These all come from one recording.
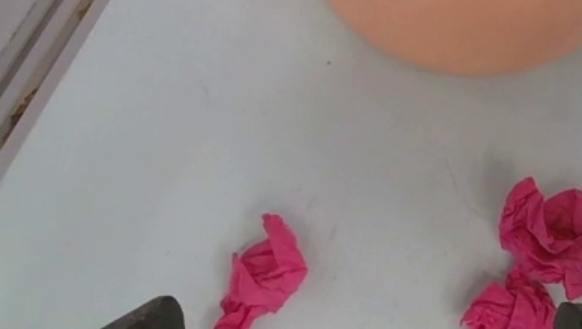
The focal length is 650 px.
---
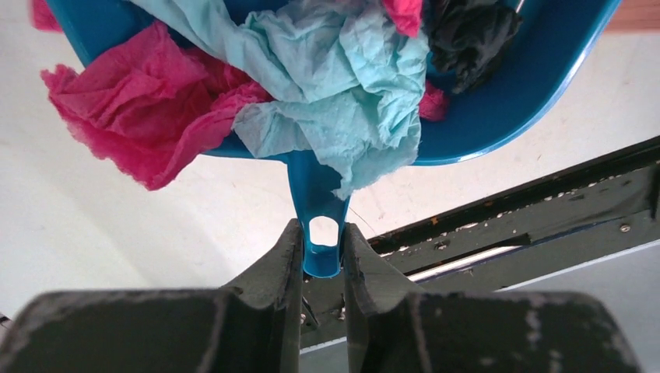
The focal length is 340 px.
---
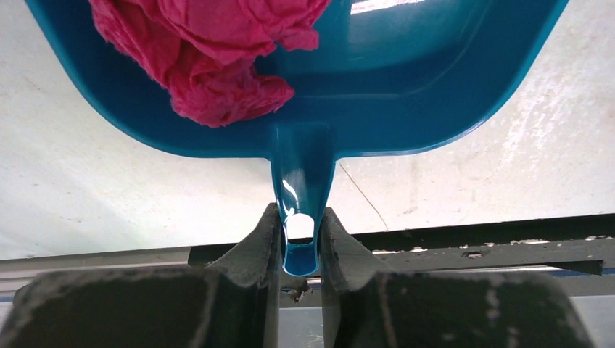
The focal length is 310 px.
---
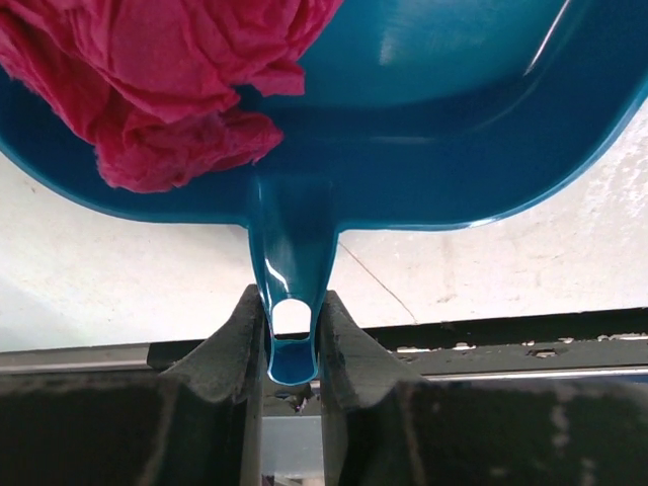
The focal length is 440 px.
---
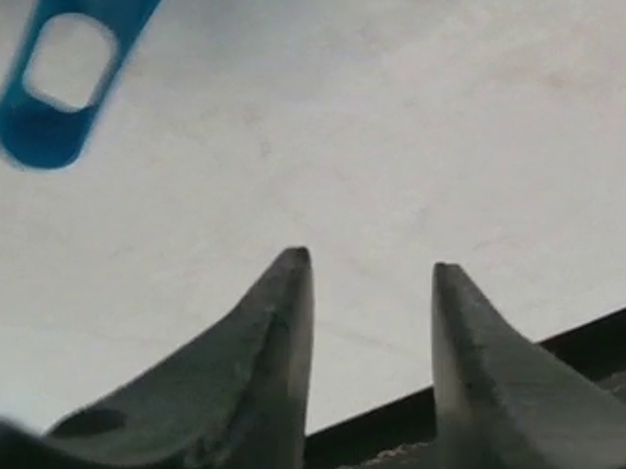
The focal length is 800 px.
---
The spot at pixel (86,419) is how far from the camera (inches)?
3.2 in
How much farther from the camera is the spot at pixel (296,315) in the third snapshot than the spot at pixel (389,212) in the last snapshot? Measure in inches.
5.8 in
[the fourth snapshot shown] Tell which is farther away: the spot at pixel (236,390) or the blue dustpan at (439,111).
The blue dustpan at (439,111)
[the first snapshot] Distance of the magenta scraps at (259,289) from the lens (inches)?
12.7 in
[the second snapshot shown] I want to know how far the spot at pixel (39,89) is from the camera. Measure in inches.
10.4 in
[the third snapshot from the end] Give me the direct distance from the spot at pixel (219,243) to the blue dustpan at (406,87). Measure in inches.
6.7 in
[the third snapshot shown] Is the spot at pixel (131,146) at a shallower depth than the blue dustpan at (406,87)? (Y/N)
N
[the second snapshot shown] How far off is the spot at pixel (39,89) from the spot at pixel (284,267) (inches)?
11.8 in
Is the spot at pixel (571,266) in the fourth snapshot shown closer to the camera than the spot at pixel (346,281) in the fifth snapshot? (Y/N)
Y
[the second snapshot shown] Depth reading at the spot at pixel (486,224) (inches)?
14.6 in
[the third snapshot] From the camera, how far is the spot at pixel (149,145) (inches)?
3.7 in
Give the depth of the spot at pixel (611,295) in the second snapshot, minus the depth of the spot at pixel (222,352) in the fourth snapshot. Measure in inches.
14.2 in
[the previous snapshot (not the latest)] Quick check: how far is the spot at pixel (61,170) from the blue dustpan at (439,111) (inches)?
3.4 in
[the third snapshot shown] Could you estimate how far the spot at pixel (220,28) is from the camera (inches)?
2.9 in
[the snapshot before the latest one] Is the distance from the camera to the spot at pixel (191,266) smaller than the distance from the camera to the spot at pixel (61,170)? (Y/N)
N
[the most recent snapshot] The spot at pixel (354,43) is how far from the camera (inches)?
6.6 in
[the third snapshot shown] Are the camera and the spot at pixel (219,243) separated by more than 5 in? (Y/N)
Y
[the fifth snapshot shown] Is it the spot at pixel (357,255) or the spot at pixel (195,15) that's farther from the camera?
The spot at pixel (357,255)
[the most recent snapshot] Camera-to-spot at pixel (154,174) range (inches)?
7.9 in
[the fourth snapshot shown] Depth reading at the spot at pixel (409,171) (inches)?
4.2 in
